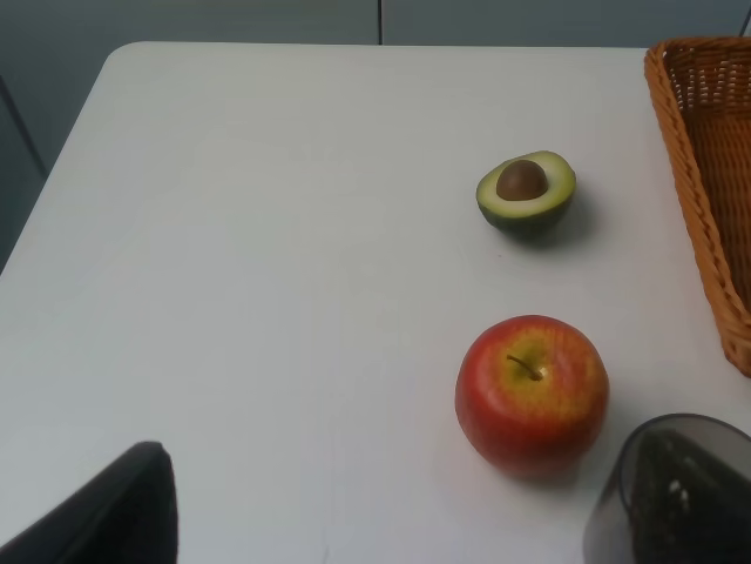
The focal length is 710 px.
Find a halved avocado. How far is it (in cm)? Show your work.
Pixel: (527, 189)
Opposite edges: (511, 158), (546, 229)
Size in pixels = √((546 - 511)² + (229 - 158)²) = 79 px
Physical size ≈ 5.4 cm
Depth = focal length × physical size / size in pixels = 710 × 5.4 / 79 = 48.5 cm
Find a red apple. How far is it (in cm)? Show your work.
Pixel: (530, 394)
Opposite edges: (476, 450), (587, 339)
Size in pixels = √((587 - 476)² + (450 - 339)²) = 157 px
Physical size ≈ 8.0 cm
Depth = focal length × physical size / size in pixels = 710 × 8.0 / 157 = 36.2 cm
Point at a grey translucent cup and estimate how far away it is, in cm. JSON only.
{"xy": [675, 495], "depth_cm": 9.6}
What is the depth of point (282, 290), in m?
0.47
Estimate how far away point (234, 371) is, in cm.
42.9
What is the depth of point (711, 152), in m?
0.54
